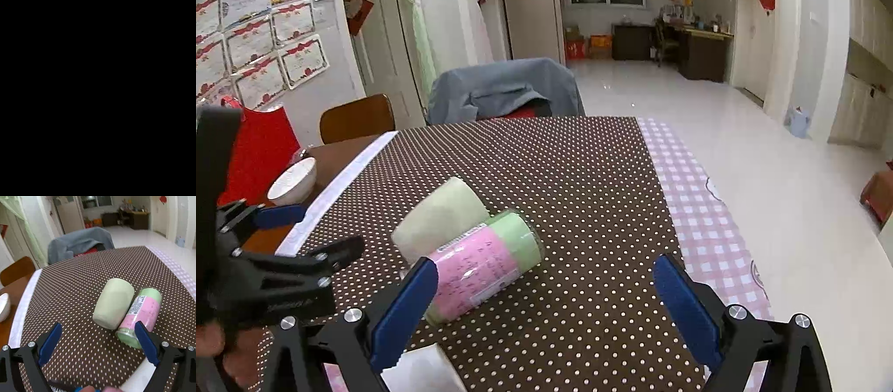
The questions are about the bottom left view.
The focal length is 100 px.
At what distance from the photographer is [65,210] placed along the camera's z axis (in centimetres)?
233.4

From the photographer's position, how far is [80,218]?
2653 millimetres

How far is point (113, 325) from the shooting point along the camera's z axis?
188 millimetres

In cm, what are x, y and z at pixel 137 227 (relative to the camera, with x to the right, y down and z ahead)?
(141.2, -238.6, 288.8)

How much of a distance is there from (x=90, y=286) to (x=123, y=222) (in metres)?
4.287

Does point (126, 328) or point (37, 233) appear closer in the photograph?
point (126, 328)

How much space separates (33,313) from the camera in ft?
1.006

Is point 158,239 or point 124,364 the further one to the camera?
point 158,239

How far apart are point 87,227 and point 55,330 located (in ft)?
14.677

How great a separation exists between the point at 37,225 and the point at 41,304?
6.519ft

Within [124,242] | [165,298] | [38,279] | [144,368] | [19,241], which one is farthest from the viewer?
[124,242]

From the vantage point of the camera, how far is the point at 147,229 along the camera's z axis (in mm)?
2975

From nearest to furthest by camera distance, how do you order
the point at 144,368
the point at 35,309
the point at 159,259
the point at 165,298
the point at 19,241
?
the point at 144,368 → the point at 165,298 → the point at 35,309 → the point at 159,259 → the point at 19,241

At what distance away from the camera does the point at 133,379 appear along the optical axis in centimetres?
14.5

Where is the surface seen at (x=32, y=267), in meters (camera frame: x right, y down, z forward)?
(-0.484, -0.193, 0.625)

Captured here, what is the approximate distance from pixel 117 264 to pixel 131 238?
2.616 meters

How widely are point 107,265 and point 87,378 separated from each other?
390 mm

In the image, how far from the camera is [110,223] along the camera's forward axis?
3.554 m

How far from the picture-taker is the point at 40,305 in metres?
0.325

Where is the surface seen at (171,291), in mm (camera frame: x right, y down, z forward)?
(237, -9, 268)

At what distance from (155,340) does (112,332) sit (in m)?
0.164

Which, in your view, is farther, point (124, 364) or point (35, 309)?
point (35, 309)

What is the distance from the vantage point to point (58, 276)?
0.420 meters
